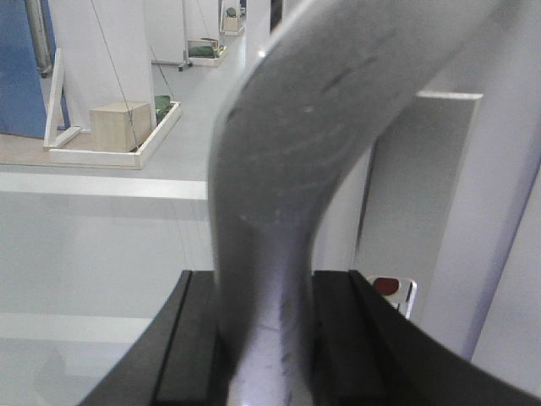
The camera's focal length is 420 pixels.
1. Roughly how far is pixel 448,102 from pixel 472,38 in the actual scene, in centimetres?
About 3.1 centimetres.
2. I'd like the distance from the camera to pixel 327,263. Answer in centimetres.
About 21.5 centimetres.
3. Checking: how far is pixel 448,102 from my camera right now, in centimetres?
About 18.3 centimetres.
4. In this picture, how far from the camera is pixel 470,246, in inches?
About 8.4 inches.
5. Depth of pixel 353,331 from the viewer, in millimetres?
About 83 millimetres.
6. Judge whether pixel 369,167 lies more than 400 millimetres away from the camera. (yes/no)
No.
